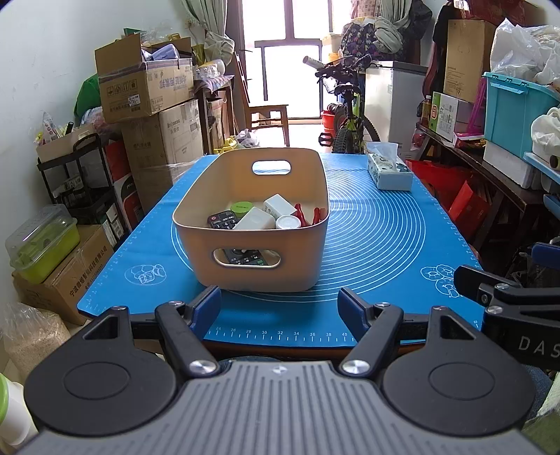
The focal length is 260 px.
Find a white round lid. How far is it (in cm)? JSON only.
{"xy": [288, 221], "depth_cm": 39.3}
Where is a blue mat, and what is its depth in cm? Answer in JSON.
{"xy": [378, 224], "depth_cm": 49.3}
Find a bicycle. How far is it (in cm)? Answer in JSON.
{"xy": [349, 120], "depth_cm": 119.5}
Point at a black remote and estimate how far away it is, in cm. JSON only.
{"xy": [224, 219], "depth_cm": 44.4}
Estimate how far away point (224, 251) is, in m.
0.39
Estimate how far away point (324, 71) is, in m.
1.36
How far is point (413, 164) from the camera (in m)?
1.21
